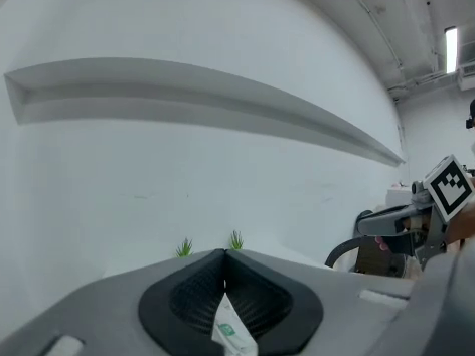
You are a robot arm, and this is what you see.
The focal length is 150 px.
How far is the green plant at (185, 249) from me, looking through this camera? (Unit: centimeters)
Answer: 51.6 centimetres
